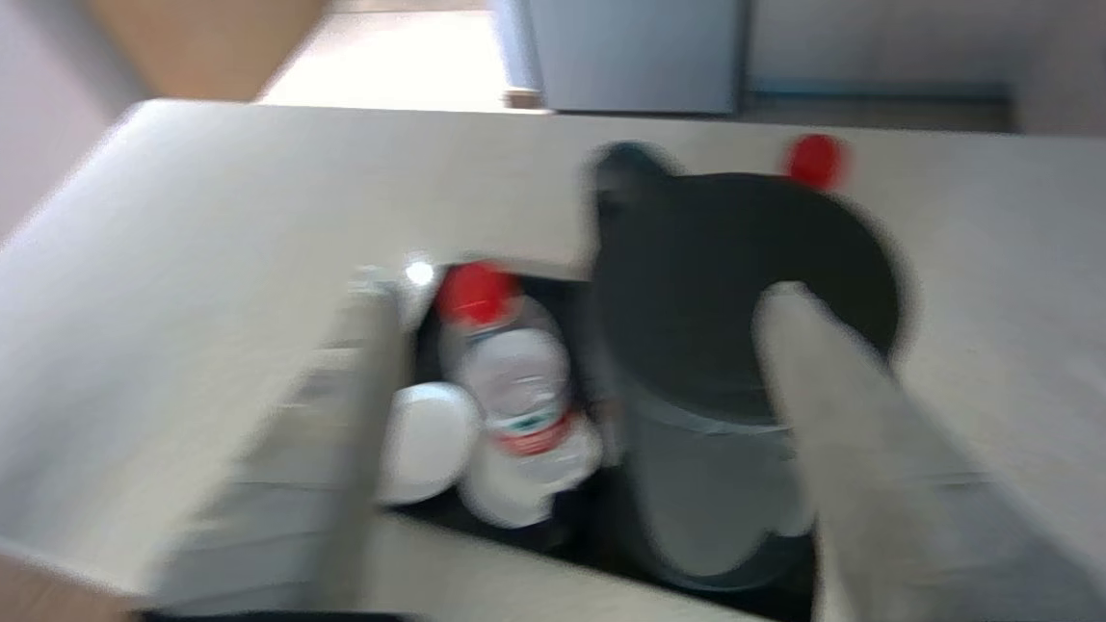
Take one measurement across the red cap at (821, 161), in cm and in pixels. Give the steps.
True size ~ 5.1 cm
Endpoints: (787, 153), (844, 167)
Size in pixels = sqrt((844 - 787)**2 + (167 - 153)**2) = 59 px
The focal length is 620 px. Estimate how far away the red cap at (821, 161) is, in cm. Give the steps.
Depth = focal length * true size / size in pixels = 620 * 5.1 / 59 = 53.6 cm
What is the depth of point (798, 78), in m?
1.731
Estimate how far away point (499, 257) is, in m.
0.578
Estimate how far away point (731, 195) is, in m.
0.244
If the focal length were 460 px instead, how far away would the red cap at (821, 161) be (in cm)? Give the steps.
Depth = focal length * true size / size in pixels = 460 * 5.1 / 59 = 39.8 cm
